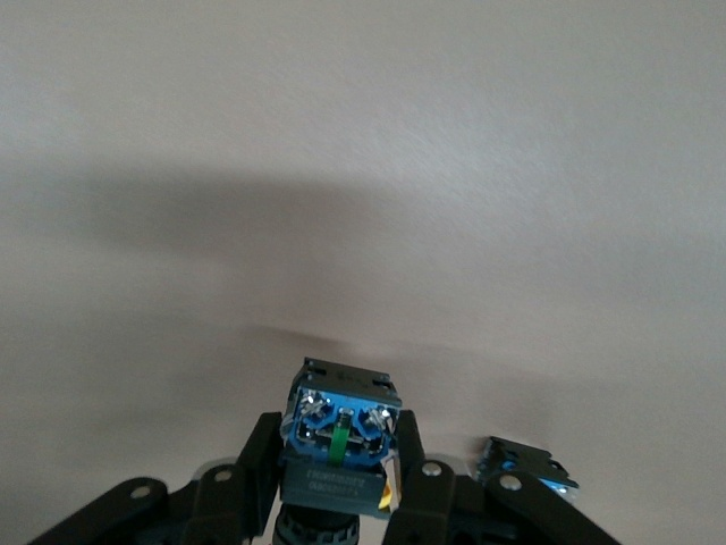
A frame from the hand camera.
In this image, pixel [701, 512] is behind pixel [379, 56] by roughly 4.8 cm.
The z-distance from the camera to pixel [707, 103] is 18.7 cm.
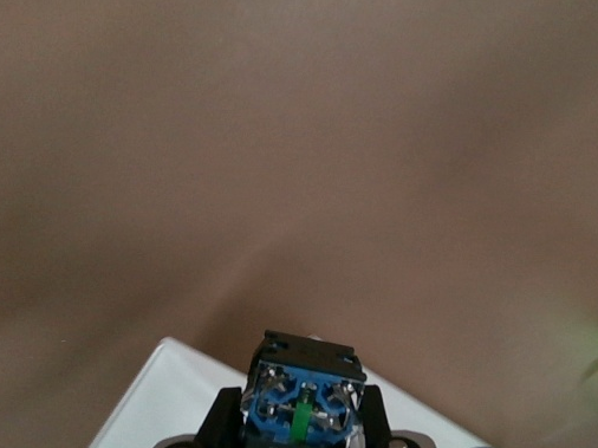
In this image, pixel [69, 423] is behind pixel [350, 395] by roughly 35.7 cm.
The z-distance from the camera to pixel [264, 82] is 44.8 cm.
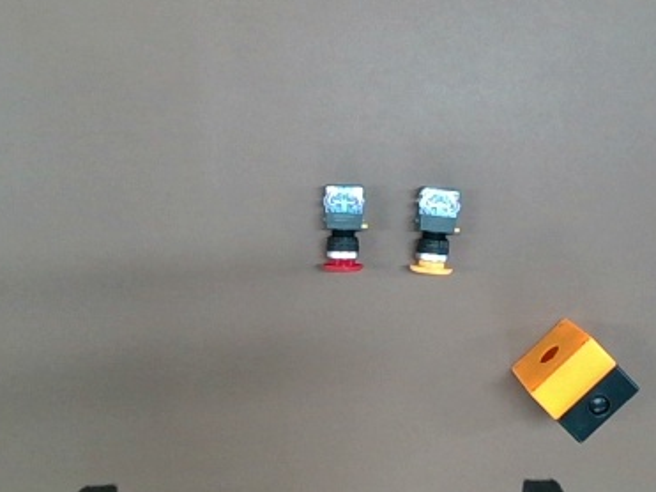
The z-distance from the camera to pixel [579, 84] is 61.0 cm.
